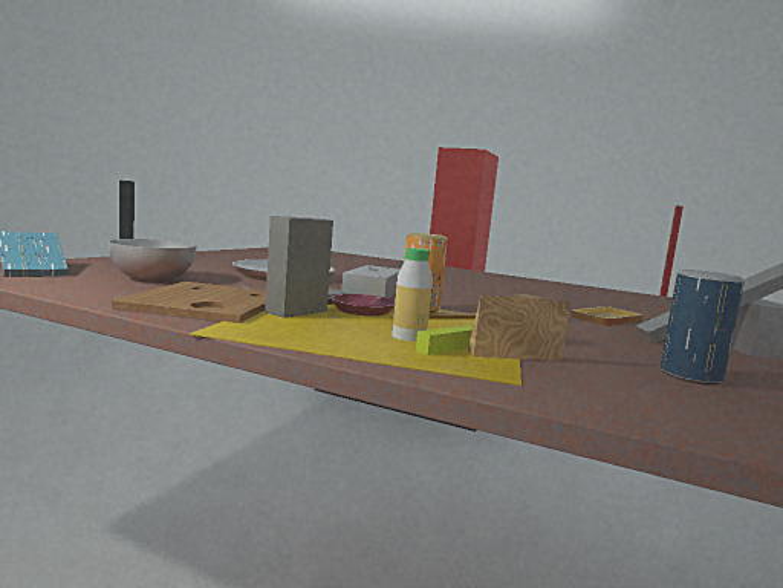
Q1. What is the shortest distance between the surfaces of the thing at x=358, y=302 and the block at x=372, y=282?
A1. About 0.049 metres.

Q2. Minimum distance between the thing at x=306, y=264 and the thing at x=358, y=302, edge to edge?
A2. About 0.011 metres.

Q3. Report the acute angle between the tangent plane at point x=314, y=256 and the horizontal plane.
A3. About 90°.

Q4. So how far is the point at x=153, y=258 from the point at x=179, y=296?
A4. About 0.145 metres.

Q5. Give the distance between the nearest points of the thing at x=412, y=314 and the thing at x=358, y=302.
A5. About 0.084 metres.

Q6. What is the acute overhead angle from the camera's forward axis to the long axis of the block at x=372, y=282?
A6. About 12°.

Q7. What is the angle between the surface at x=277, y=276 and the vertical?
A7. About 0°.

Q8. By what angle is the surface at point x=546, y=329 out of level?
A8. About 90°.

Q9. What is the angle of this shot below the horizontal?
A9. About 9°.

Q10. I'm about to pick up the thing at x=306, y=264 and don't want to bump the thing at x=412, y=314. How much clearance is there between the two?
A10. About 0.139 metres.

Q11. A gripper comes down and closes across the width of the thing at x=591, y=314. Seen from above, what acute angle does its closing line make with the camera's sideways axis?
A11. About 50°.

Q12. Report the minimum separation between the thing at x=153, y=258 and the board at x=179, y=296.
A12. About 0.032 metres.

